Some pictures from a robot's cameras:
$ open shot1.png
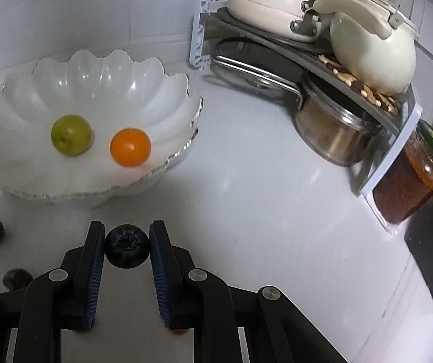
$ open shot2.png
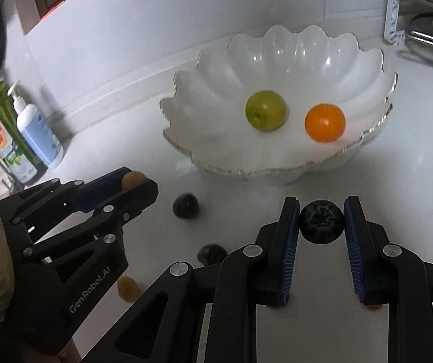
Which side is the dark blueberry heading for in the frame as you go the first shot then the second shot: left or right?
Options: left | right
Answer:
right
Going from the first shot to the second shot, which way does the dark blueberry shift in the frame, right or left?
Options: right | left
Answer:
right
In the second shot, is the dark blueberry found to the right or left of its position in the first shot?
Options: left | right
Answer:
right
